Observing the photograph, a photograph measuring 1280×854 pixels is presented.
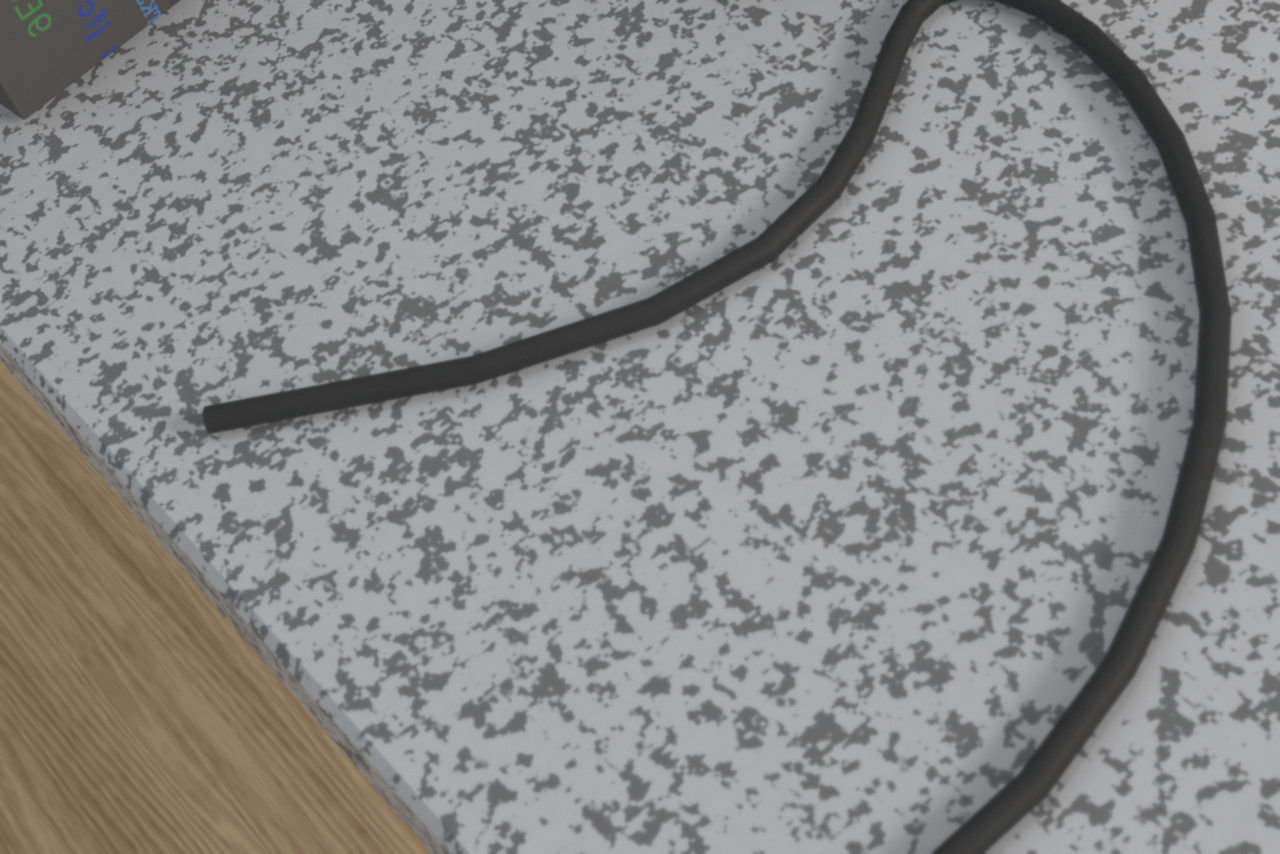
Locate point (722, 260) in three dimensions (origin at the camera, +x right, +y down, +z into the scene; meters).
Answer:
(0.015, -0.029, 0.369)

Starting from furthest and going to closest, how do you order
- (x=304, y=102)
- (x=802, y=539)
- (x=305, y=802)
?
(x=305, y=802) > (x=304, y=102) > (x=802, y=539)

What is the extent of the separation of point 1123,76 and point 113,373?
7.61 inches

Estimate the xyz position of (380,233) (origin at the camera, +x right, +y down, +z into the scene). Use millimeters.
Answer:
(-49, -37, 399)

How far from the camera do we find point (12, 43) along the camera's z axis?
430mm

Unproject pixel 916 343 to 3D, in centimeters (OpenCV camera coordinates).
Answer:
(4.7, -1.4, 35.5)

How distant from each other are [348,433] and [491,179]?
6.3cm

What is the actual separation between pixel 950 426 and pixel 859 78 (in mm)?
86

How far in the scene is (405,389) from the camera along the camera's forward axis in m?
0.368

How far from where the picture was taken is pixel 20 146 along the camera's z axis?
1.434 ft

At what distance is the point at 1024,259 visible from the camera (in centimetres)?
36.1

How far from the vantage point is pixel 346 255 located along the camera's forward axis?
39.7cm

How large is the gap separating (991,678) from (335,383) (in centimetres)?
12.9

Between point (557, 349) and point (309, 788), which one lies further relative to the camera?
point (309, 788)

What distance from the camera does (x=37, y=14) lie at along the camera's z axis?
1.415ft

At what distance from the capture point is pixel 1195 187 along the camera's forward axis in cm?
35.7

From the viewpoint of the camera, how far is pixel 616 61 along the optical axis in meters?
0.415

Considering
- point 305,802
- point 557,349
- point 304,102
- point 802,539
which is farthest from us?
point 305,802

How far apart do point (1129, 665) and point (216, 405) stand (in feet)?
0.546

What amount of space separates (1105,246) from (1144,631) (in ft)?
0.264

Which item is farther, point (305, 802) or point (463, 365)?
point (305, 802)

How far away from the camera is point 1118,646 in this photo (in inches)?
12.05
